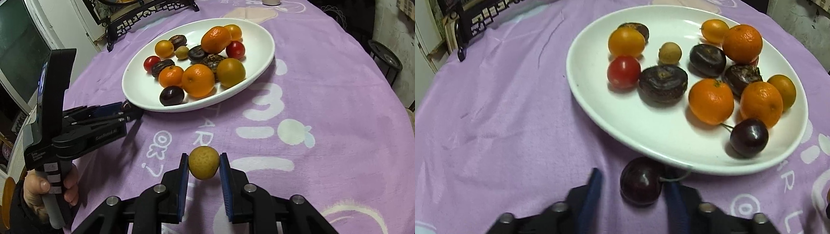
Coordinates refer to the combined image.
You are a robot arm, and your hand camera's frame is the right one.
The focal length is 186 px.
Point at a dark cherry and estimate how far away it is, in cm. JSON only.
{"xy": [640, 184], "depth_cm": 10.4}
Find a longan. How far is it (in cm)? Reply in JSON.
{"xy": [669, 53], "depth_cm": 17.3}
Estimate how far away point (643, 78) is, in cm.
14.6
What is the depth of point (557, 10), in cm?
33.9
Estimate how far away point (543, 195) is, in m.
0.11
